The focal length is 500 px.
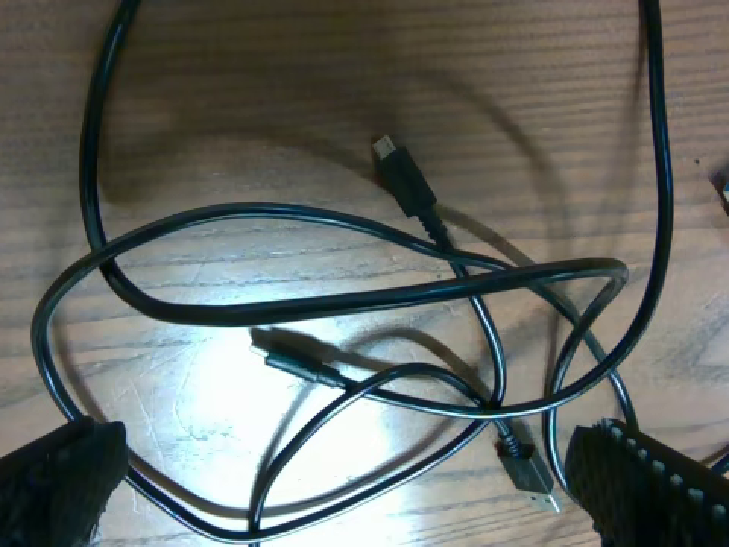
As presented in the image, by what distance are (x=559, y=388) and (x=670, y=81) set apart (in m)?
0.12

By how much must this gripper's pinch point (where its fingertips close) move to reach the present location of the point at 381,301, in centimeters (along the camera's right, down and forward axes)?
(1.0, -2.4, 7.5)

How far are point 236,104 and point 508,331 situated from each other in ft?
0.41

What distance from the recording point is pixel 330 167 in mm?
159

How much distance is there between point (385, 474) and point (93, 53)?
17.3cm

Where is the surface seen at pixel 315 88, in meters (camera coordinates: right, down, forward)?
(-0.015, -0.057, 0.153)

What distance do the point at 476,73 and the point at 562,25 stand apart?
0.03 meters

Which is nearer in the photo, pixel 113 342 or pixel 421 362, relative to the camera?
pixel 113 342

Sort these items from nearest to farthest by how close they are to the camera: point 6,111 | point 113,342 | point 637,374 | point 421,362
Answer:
point 6,111
point 113,342
point 421,362
point 637,374

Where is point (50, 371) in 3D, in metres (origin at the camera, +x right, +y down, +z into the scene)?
(-0.100, 0.031, 0.153)

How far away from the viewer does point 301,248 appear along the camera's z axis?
163mm

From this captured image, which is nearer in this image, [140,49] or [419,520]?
[140,49]

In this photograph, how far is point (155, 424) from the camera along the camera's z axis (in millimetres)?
167

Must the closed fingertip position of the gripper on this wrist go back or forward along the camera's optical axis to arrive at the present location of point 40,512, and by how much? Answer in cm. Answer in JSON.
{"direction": "back", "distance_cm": 2.3}

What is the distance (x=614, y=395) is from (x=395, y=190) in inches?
5.06

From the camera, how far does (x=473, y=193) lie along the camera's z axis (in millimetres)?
171

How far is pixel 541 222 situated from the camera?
17.9 centimetres

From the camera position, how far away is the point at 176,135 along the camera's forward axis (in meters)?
0.15

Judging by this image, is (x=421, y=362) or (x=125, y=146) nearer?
(x=125, y=146)

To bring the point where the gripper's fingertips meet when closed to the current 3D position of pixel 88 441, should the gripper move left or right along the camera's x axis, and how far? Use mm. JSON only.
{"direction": "left", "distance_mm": 45}

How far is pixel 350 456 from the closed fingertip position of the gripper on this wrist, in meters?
0.10

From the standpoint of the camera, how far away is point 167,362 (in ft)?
0.54

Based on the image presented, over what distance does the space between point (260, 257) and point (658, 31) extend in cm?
15.4

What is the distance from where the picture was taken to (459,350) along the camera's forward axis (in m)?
0.18

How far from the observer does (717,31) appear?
17.6 cm

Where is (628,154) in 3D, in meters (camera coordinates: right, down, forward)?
(0.095, -0.043, 0.180)

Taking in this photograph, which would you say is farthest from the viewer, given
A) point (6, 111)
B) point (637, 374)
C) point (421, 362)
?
point (637, 374)
